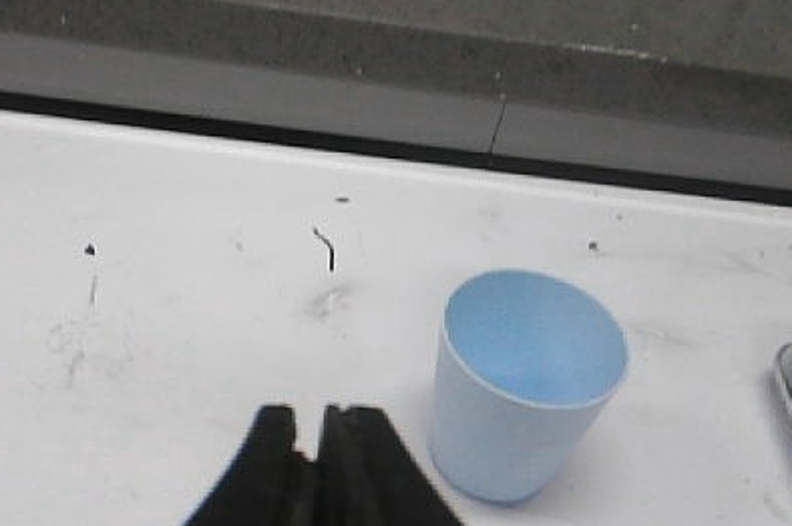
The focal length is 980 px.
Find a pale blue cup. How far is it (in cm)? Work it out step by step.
Position in the image: (533, 356)
Opposite edges: (508, 501), (546, 275)
Size in the image = √((546 - 508)² + (501 - 275)²) = 229 px
Real size ≈ 9.9 cm
Distance = focal length × real size / size in the image = 980 × 9.9 / 229 = 42.4 cm
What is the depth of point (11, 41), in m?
0.567
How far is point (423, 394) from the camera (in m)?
0.476
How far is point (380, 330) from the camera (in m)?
0.501
